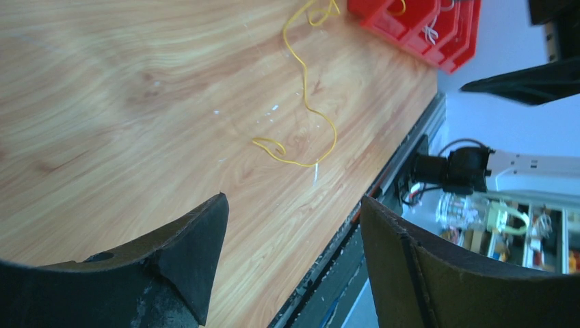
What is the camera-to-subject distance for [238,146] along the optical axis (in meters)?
0.260

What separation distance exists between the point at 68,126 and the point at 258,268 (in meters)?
0.209

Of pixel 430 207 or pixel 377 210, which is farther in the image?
pixel 430 207

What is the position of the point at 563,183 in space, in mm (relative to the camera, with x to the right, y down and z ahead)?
(432, 27, 470)

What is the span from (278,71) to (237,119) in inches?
2.72

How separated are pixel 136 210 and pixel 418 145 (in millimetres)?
608

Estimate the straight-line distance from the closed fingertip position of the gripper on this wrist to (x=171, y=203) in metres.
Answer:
0.113

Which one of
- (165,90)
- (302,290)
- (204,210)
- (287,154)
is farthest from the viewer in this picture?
(302,290)

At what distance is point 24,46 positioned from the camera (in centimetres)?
14.4

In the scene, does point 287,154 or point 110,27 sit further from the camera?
point 287,154

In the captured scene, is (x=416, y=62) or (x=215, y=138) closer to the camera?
(x=215, y=138)

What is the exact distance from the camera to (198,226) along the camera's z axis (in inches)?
4.02

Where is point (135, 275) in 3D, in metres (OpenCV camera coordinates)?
(-0.034, 0.023, 0.062)

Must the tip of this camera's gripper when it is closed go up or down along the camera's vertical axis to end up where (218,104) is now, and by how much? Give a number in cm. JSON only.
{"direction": "up", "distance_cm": 6.7}

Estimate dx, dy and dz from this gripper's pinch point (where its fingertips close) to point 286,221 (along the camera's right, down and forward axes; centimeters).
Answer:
(-0.9, 4.4, 17.9)

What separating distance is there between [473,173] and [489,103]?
0.353 meters

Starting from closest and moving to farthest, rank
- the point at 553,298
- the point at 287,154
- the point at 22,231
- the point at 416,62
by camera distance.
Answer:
1. the point at 553,298
2. the point at 22,231
3. the point at 287,154
4. the point at 416,62

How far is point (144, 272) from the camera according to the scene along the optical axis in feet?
0.217

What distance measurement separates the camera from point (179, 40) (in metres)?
0.206

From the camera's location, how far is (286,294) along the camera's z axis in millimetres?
347

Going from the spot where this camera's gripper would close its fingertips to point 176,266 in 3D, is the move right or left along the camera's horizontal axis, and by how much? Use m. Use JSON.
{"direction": "left", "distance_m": 0.033}

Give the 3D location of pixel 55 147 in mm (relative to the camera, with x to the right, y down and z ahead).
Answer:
(-130, -11, 158)

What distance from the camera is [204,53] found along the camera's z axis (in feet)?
0.730

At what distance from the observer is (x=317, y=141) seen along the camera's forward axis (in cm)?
35.7

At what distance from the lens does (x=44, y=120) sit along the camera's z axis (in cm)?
15.4

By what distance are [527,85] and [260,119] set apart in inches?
9.47

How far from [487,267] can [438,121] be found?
815 mm
